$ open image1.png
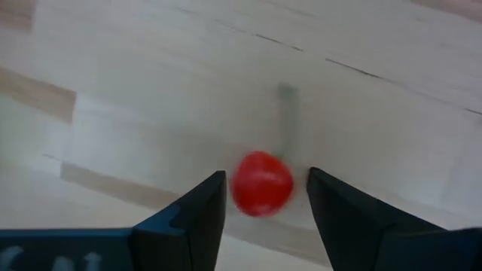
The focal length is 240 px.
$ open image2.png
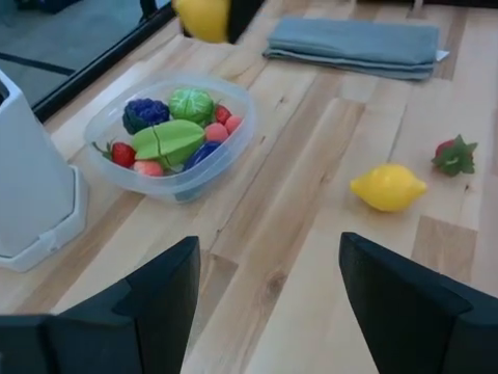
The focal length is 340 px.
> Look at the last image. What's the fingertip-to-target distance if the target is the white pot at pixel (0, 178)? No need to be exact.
Roughly 24cm.
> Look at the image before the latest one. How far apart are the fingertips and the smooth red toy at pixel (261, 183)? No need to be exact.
roughly 1cm
